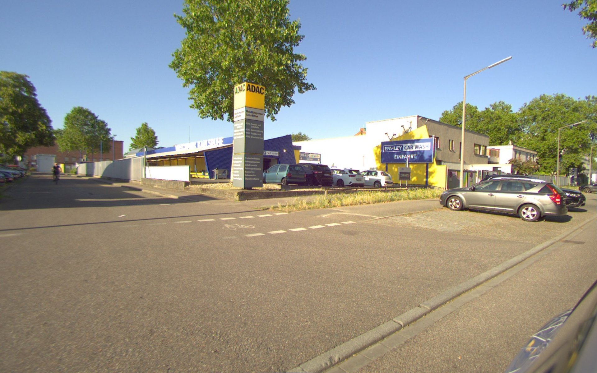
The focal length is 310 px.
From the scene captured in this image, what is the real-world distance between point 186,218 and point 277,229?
3.00 m

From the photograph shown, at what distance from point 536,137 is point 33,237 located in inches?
3575

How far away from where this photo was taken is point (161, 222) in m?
8.38

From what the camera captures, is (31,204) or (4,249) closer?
(4,249)

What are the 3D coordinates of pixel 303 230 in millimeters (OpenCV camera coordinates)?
(230, 1181, 8012)

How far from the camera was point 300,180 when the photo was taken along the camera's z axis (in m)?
19.0

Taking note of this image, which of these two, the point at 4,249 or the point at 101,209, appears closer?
the point at 4,249

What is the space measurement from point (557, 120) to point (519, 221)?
70961 mm

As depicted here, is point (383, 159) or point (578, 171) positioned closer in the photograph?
point (383, 159)

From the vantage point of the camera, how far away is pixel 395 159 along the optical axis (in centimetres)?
3274

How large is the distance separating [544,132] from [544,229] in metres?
74.4

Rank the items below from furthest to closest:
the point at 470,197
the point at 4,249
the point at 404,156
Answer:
the point at 404,156
the point at 470,197
the point at 4,249

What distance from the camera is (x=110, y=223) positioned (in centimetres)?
782

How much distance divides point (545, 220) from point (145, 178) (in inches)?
1047

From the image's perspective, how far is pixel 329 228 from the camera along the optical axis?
8.30 m

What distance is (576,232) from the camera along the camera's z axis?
9.68 m

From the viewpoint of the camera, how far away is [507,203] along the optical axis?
470 inches

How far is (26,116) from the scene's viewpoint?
153 ft

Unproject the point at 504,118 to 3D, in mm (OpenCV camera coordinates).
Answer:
(48151, -14182, 70674)

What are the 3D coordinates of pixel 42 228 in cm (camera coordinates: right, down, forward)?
(-570, 100, 699)

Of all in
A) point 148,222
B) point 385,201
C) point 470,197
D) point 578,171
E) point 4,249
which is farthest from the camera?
point 578,171

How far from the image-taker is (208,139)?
40.8 metres

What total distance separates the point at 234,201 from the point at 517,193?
1130 cm
